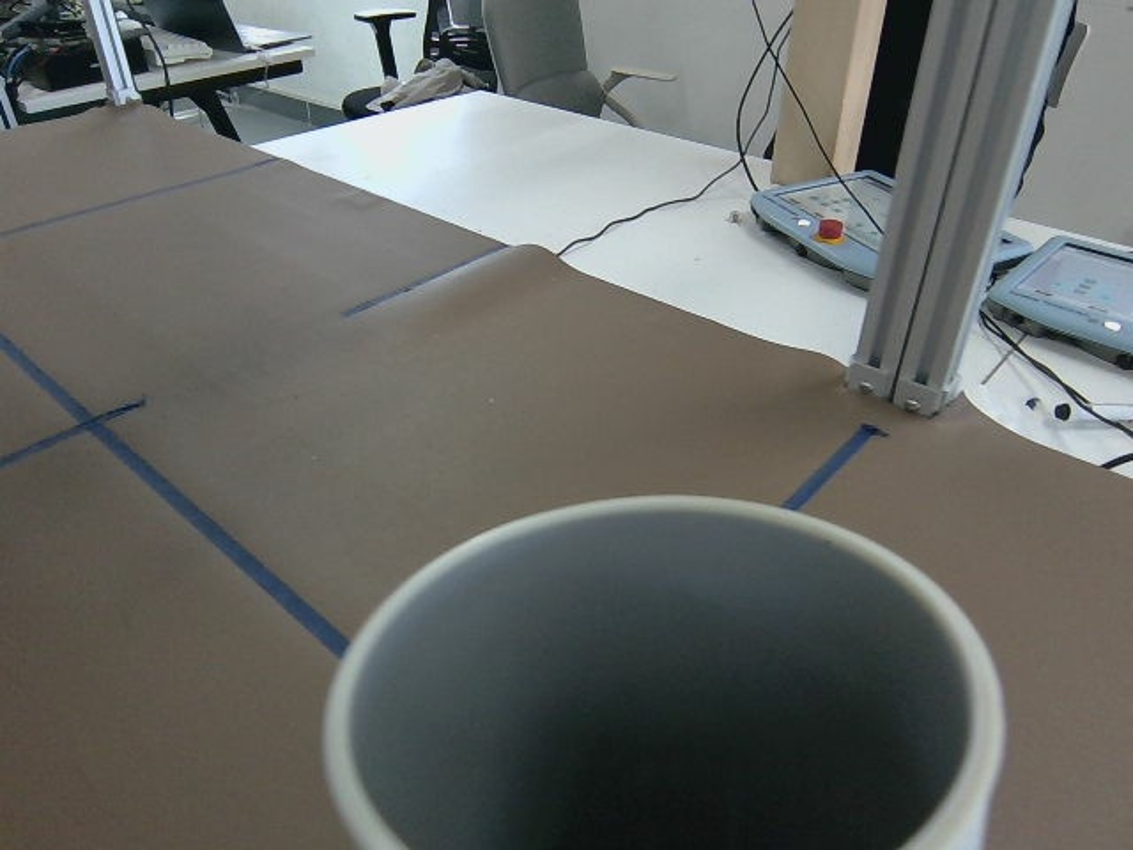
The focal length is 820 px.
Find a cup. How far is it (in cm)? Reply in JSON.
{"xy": [650, 672], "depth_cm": 14.9}
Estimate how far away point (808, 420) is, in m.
0.557
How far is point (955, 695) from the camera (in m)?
0.107
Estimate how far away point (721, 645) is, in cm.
14.3
